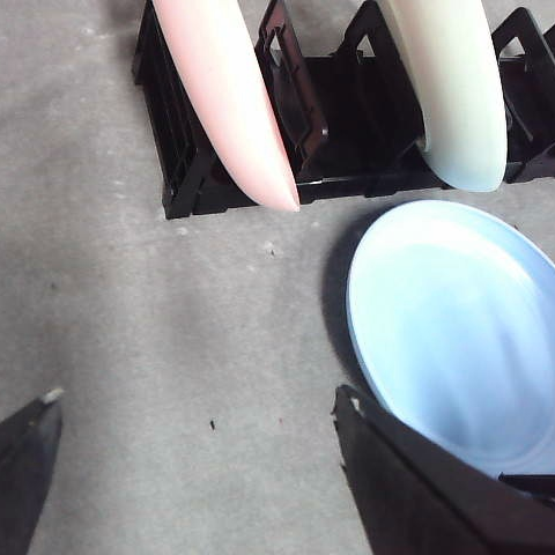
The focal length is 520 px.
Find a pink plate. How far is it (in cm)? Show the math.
Location: (226, 94)
Edge pixels: (196, 115), (266, 91)
Size in pixels = √((266 - 196)² + (115 - 91)²) = 74 px
Real size ≈ 3.5 cm
Depth = focal length · real size / size in pixels = 520 · 3.5 / 74 = 24.6 cm
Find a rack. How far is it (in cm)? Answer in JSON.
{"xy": [341, 128], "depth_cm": 39.0}
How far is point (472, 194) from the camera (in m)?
0.433
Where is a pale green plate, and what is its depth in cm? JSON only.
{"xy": [451, 81], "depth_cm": 26.7}
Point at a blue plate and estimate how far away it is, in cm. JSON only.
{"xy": [457, 325], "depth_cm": 37.9}
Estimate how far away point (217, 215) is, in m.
0.362
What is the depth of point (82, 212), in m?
0.336
